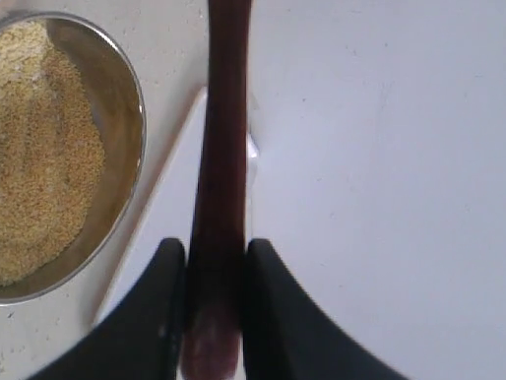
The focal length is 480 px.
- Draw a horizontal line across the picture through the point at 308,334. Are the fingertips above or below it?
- Above
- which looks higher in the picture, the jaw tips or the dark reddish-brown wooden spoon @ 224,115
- The dark reddish-brown wooden spoon @ 224,115
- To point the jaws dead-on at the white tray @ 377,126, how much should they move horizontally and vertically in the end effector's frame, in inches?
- Right 6.6 in; down 3.3 in
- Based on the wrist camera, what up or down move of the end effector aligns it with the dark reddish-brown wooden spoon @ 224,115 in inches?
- Up 1.6 in
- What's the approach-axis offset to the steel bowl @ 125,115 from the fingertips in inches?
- Approx. 6.7 in
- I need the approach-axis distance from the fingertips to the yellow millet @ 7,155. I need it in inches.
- Approx. 5.0 in
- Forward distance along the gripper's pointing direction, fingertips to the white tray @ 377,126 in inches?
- Approx. 14.4 in
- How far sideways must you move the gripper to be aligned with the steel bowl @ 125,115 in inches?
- Left 2.0 in
